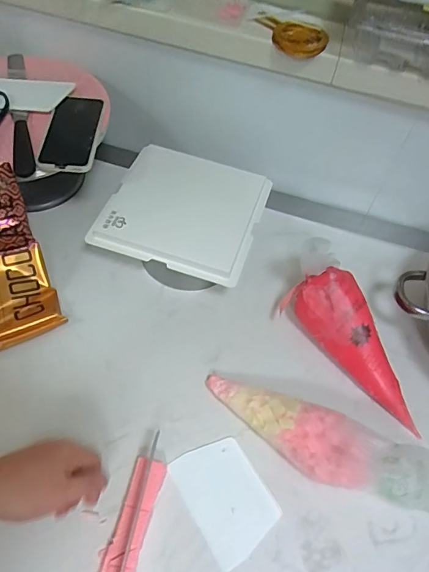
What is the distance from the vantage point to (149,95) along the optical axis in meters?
0.80

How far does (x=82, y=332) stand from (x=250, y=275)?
0.28m

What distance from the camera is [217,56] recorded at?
0.68m

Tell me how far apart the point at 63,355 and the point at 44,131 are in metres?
0.35

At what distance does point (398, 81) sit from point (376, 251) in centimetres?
27.0

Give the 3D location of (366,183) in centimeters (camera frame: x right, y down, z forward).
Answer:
(28.2, -19.0, 81.5)

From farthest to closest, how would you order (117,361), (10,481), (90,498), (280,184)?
1. (280,184)
2. (117,361)
3. (90,498)
4. (10,481)

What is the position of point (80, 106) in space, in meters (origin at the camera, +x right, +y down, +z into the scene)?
(-0.222, -0.298, 0.730)

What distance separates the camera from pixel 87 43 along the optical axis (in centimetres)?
74.6

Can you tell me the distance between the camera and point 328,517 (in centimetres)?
52.9

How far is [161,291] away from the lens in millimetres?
702

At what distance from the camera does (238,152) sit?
857 millimetres

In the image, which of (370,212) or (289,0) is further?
(370,212)

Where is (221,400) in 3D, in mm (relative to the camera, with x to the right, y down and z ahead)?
(9, 154, 590)

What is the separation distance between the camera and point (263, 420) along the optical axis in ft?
1.83

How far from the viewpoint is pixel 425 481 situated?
1.575ft

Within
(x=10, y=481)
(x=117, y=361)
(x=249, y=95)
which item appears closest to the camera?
(x=10, y=481)

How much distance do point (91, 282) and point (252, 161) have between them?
39.3 centimetres

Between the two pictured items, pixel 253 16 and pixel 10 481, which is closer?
pixel 10 481

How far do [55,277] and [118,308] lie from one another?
0.12m

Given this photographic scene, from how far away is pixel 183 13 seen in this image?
68.1cm

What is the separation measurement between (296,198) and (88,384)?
52.9 centimetres

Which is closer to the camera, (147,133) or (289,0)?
(289,0)
